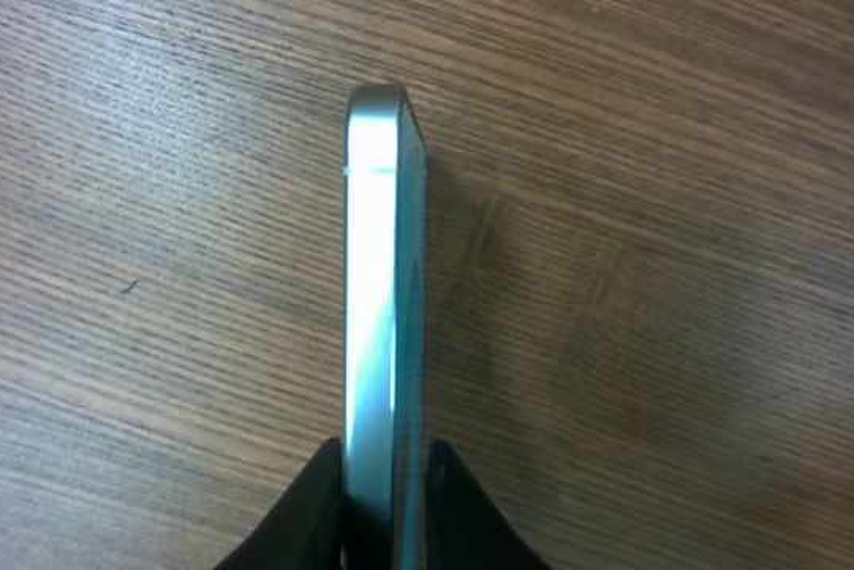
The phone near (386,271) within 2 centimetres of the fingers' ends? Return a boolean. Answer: False
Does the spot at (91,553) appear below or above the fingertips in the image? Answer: Below
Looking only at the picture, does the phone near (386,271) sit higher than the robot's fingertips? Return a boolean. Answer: True
